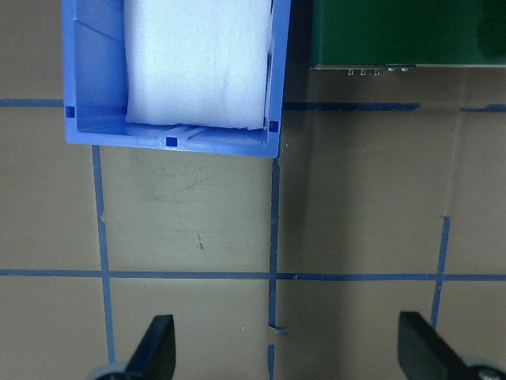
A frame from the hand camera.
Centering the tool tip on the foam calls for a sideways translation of 8cm left.
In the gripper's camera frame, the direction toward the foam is up.
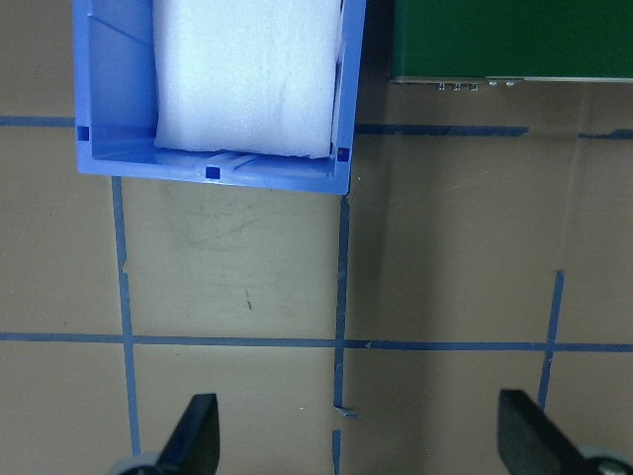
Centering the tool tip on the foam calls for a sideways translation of 8cm left.
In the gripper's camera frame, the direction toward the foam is up.
